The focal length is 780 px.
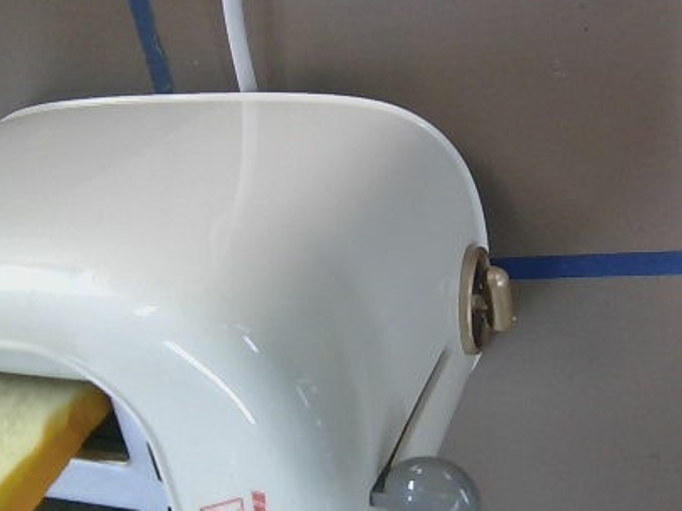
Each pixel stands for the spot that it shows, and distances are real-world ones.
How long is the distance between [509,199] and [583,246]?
0.112ft

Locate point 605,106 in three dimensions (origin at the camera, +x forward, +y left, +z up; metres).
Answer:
(0.275, -0.094, 0.053)

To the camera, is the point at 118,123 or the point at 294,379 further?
the point at 118,123

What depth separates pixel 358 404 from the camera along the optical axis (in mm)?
194

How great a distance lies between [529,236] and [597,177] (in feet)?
0.115

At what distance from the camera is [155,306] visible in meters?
0.179

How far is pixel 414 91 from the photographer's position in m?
0.298

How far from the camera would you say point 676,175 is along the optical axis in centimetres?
27.6

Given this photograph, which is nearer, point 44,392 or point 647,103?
point 44,392

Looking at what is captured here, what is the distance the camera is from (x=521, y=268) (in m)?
0.312

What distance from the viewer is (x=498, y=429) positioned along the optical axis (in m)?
0.350

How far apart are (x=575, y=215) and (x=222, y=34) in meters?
0.155

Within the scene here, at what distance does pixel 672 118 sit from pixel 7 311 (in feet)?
0.716

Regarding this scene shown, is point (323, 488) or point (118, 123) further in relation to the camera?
point (118, 123)

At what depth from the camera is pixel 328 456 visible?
7.20 inches

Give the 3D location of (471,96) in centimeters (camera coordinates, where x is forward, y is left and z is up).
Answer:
(29.1, -4.8, 5.9)

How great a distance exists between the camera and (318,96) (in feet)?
0.962

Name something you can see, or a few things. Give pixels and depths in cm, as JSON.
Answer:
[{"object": "translucent lever knob", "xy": [430, 495], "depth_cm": 18.6}]
